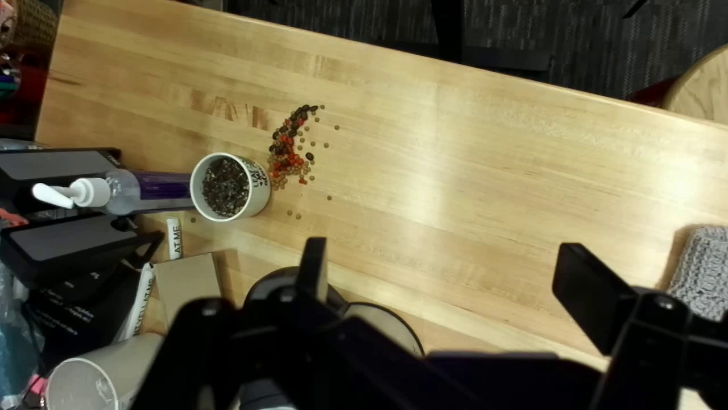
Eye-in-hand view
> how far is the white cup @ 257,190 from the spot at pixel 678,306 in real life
I get 0.435 metres.
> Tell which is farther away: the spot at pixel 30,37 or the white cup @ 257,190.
The spot at pixel 30,37.
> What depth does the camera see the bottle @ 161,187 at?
0.453 metres or so.
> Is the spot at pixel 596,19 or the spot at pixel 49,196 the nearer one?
It looks like the spot at pixel 49,196 is nearer.
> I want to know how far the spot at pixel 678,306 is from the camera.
Approximately 0.112 metres.
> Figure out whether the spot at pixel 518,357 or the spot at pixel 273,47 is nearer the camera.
The spot at pixel 518,357, by the look of it.
